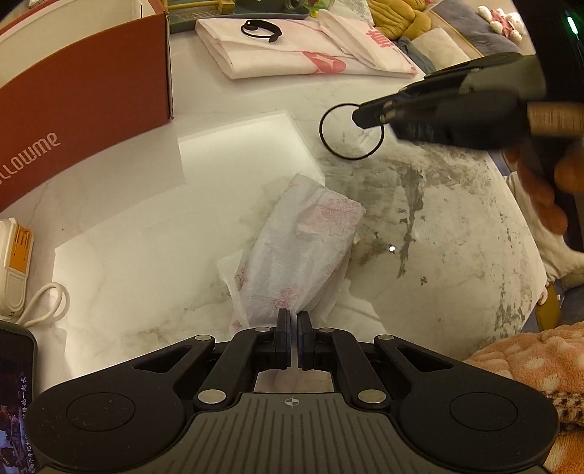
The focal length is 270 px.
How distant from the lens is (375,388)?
0.062 meters

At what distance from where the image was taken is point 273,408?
57 mm

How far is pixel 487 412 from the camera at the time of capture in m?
0.046

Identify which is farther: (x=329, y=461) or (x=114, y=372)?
(x=114, y=372)

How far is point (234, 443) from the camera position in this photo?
0.046 meters

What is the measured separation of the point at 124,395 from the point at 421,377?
3.12 inches

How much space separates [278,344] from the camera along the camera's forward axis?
0.098m

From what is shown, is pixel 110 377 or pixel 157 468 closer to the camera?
pixel 157 468

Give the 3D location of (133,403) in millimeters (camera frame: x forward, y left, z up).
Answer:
(52, 39, -37)

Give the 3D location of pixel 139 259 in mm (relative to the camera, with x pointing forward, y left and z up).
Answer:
(152, 94, -4)

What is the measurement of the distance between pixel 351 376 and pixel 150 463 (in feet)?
0.180

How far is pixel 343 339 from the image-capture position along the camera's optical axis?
0.095 m

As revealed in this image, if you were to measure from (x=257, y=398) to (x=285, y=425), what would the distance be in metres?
0.011

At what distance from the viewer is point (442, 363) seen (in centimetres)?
7.1

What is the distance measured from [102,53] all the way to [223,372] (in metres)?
0.175

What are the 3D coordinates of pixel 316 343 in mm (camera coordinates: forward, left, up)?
(102, -10, -35)

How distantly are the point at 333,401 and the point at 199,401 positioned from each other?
0.108 ft

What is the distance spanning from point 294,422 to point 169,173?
177 mm

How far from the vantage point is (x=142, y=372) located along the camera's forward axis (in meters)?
0.064

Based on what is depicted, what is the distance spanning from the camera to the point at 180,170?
7.01 inches
